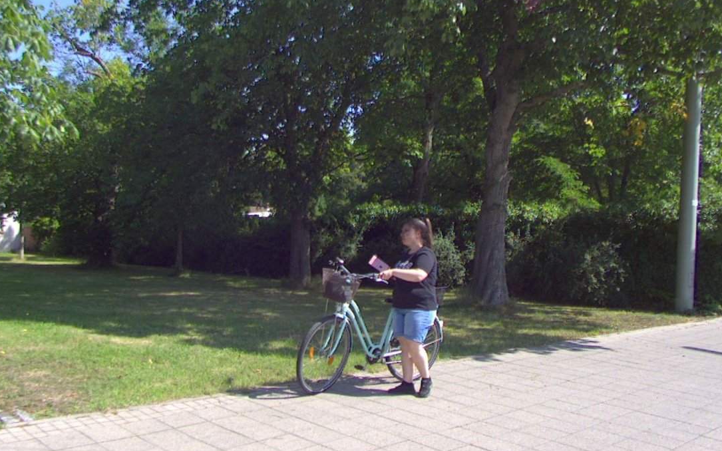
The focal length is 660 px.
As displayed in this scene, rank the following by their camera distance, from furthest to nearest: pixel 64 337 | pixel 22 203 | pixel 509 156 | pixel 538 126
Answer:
pixel 538 126
pixel 509 156
pixel 22 203
pixel 64 337

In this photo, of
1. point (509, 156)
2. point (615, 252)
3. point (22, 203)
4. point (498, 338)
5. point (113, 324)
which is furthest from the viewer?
point (509, 156)

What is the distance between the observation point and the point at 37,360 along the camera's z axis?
20.4ft

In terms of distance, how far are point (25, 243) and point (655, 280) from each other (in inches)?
1618

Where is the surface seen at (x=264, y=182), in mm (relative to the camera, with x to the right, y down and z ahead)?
(-2366, -998, 15884)

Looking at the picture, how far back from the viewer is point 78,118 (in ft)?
46.3

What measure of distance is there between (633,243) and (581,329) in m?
6.80

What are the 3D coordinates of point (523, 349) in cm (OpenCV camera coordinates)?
(204, 154, 868)

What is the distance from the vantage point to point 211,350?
740 centimetres

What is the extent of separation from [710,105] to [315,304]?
1336cm

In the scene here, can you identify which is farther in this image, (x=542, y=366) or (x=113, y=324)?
(x=113, y=324)

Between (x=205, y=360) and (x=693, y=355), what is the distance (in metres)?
6.35

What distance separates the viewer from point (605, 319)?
12.7m

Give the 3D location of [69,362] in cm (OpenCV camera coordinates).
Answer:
(-292, 131, 628)

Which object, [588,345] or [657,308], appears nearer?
[588,345]

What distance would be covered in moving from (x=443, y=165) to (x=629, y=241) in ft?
53.7

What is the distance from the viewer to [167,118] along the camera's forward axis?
16.2 m

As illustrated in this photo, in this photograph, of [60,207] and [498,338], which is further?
[60,207]

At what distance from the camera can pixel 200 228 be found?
25.9 m

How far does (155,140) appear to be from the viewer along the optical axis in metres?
16.0

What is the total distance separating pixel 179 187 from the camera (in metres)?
14.5

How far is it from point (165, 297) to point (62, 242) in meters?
12.0

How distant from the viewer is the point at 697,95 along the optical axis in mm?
14963
